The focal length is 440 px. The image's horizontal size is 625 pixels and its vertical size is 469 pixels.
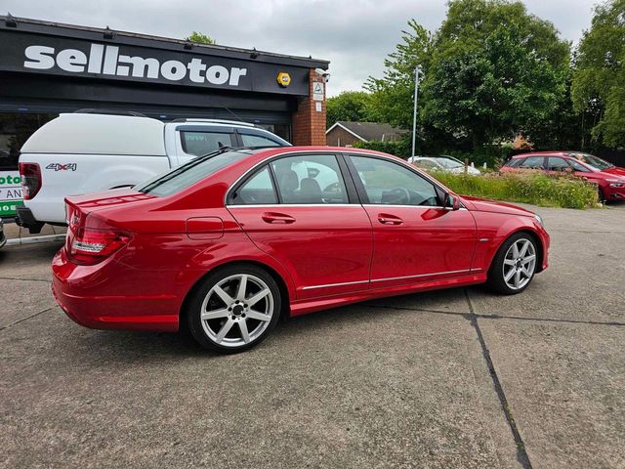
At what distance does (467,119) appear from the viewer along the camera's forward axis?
26.0 m

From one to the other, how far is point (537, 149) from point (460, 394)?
30801 mm

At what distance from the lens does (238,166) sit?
128 inches

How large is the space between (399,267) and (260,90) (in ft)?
27.8

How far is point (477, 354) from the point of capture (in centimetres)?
318

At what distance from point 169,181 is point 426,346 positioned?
2.36 m

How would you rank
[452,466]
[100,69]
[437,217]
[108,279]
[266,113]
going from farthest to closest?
[266,113]
[100,69]
[437,217]
[108,279]
[452,466]

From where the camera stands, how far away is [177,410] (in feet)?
8.21

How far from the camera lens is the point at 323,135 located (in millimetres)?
11773

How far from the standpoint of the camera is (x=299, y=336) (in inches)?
138

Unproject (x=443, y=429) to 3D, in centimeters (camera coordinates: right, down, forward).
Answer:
(70, 103, 235)

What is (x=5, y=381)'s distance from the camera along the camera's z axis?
2805mm

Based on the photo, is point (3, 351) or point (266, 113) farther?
point (266, 113)

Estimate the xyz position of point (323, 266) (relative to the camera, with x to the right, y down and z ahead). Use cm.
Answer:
(9, 24, 340)

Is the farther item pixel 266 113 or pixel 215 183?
pixel 266 113

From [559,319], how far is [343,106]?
7746 cm

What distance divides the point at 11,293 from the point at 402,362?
405 cm

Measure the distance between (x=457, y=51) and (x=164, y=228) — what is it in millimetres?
30858

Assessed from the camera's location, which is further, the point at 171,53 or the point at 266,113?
the point at 266,113

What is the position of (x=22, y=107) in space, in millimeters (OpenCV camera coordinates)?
(-5878, -2567, 8977)

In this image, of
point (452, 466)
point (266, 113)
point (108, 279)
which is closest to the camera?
point (452, 466)

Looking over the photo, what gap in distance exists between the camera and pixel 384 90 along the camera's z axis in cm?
3120

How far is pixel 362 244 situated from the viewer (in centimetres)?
352
